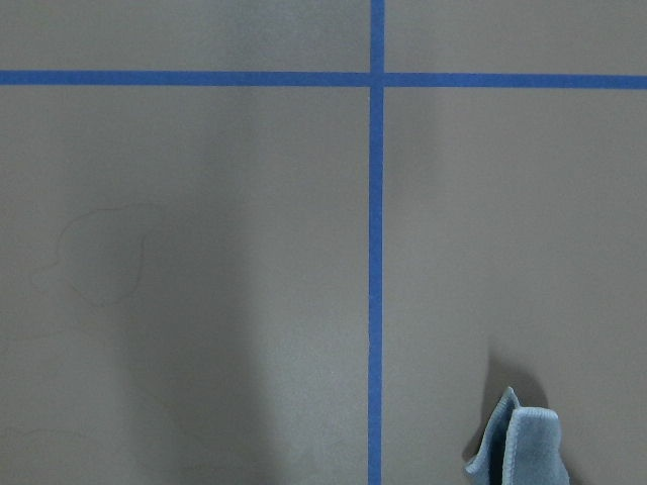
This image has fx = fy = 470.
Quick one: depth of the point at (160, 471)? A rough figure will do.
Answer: 14 in
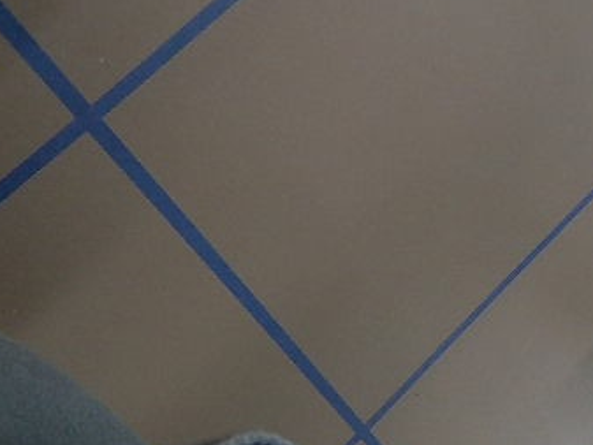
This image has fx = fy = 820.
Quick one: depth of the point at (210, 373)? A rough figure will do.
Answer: 23 in
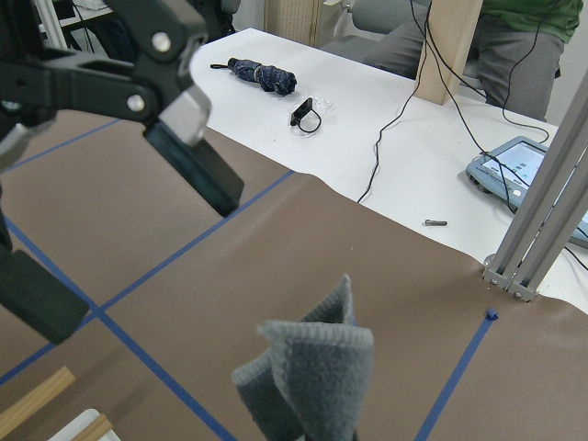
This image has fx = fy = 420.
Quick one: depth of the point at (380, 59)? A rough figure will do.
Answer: 56 in
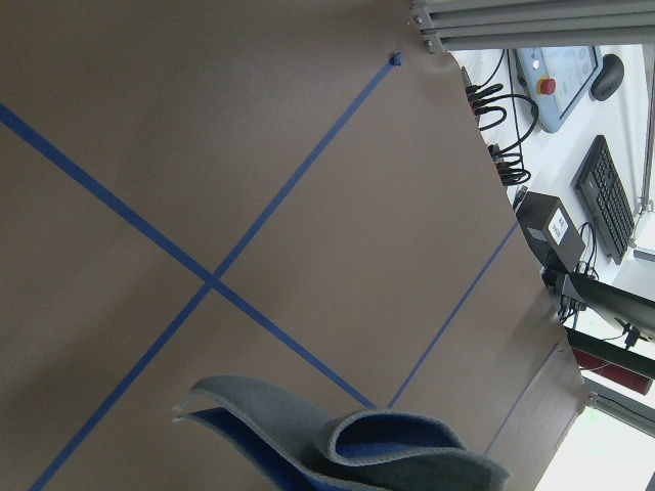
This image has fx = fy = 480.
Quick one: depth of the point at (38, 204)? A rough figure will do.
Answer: 14 in
